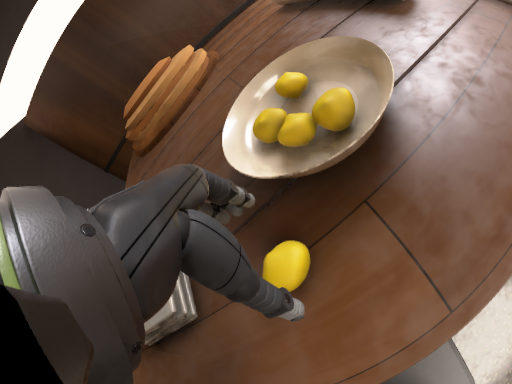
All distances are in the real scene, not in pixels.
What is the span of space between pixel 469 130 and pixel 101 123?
1919 mm

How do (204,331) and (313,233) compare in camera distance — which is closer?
(313,233)

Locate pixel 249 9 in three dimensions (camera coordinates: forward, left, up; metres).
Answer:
(1.073, 0.043, 1.215)

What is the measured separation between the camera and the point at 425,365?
339 mm

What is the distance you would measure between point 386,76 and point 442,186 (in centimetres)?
13.6

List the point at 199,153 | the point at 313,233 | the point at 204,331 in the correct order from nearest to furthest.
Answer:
the point at 313,233 → the point at 204,331 → the point at 199,153

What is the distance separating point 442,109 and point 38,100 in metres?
2.13

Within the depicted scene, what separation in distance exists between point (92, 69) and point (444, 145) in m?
1.82

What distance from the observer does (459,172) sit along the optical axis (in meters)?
0.14

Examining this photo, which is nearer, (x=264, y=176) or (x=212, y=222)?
(x=212, y=222)

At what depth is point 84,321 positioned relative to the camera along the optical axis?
24 millimetres

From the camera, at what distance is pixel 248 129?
347 millimetres

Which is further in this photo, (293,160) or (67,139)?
(67,139)

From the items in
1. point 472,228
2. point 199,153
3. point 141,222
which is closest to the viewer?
point 141,222

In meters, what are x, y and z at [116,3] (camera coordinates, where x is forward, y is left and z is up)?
(0.815, 0.925, 1.250)

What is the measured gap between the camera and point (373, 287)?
0.16m

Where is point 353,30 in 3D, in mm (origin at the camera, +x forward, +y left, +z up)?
(322, -200, 331)

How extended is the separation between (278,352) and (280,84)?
0.35m

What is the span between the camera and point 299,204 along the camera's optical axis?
251 mm

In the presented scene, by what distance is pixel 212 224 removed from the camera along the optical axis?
8.0cm

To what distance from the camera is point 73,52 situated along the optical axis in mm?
889

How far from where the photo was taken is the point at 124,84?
4.027ft

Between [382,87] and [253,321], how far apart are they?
0.32 m
